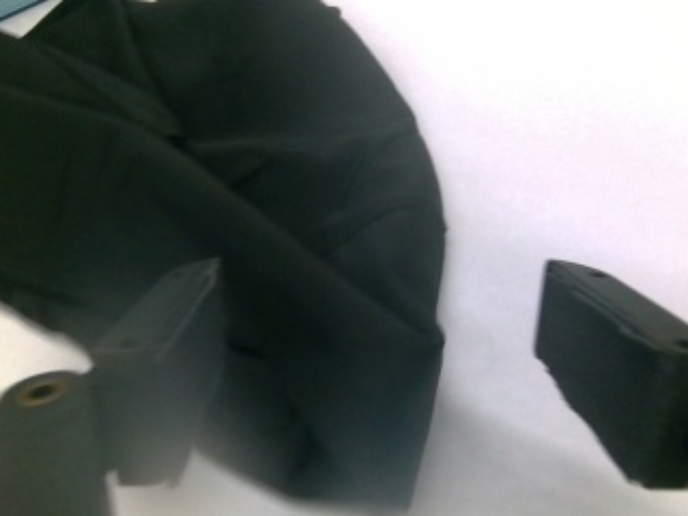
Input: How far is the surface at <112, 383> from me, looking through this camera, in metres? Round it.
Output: Looks like 0.06 metres.
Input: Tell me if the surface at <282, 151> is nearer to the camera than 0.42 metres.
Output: Yep
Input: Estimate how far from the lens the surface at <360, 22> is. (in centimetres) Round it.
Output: It's about 29 centimetres away.
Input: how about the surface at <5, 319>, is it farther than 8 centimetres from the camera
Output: Yep
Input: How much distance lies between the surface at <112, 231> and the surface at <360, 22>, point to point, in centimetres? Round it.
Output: About 22 centimetres.
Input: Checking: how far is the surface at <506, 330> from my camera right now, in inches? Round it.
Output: The camera is 6 inches from the surface at <506, 330>.
